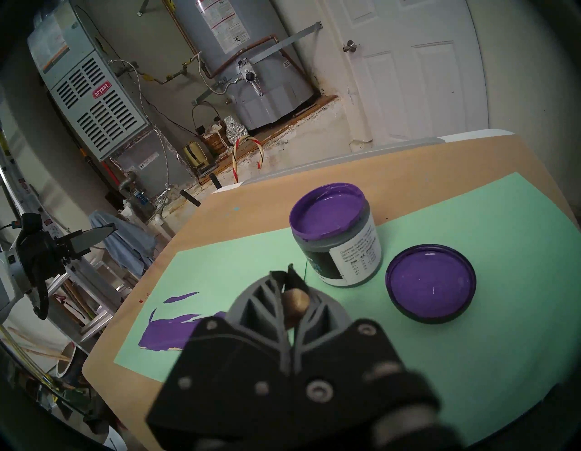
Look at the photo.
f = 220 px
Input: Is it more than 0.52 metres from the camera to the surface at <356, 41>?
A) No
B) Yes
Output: B
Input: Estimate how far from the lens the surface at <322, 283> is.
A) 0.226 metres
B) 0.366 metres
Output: A
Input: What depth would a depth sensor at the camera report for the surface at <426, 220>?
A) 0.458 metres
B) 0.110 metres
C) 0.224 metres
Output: C
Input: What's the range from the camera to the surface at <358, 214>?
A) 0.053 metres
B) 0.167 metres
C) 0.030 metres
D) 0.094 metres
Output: B
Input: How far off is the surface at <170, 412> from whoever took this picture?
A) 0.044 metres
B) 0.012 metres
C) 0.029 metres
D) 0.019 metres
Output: A
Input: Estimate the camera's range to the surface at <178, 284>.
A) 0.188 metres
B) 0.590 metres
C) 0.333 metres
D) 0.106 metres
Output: C
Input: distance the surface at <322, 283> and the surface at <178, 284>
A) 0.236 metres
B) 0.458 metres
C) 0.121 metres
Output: A
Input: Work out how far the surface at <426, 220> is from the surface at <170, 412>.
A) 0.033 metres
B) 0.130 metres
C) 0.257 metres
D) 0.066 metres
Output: C
